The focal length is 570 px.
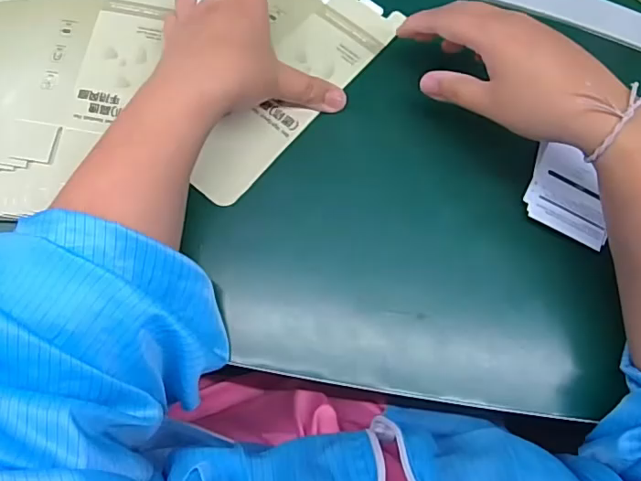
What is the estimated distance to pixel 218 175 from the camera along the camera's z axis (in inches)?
14.08

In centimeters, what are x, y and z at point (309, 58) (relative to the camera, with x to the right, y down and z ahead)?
(-0.7, -12.6, 37.8)

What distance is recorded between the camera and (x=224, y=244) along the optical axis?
35.3 centimetres

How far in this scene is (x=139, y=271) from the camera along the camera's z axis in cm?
27.7

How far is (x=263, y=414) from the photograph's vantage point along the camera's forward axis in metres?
0.424

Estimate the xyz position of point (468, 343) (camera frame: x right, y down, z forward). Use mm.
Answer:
(92, 62, 338)

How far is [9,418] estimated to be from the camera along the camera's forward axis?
0.749 ft

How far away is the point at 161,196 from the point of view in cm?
28.8

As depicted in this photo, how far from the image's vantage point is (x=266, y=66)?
0.327 metres

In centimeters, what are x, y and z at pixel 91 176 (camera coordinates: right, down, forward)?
(-12.0, -3.5, 28.0)

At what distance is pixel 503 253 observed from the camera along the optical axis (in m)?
0.350

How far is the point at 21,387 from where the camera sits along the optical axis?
0.812 ft
